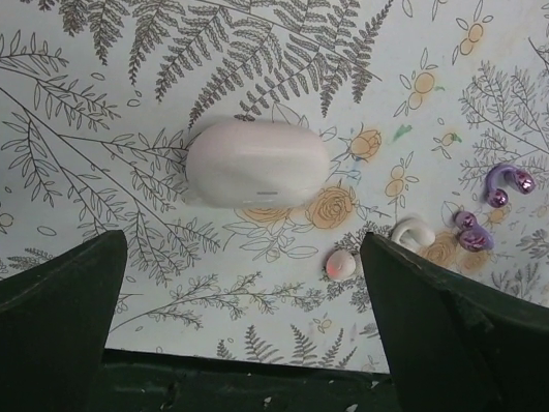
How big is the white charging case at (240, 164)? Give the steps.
Physical size ~ 6.6 cm
Opposite edges: (186, 162), (329, 168)
Apparent size = sqrt((329 - 186)**2 + (168 - 162)**2) = 143 px
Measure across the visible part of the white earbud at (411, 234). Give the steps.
Physical size ~ 2.1 cm
Opposite edges: (399, 222), (423, 246)
Apparent size = sqrt((423 - 399)**2 + (246 - 222)**2) = 34 px
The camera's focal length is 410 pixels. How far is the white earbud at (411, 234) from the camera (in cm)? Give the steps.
Distance from the camera = focal length * physical size / apparent size = 410 * 2.1 / 34 = 25.3 cm
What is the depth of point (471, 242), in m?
0.271
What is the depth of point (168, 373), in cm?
24.4
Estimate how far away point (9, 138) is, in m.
0.156
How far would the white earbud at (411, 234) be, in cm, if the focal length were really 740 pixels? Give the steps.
Distance from the camera = focal length * physical size / apparent size = 740 * 2.1 / 34 = 45.7 cm
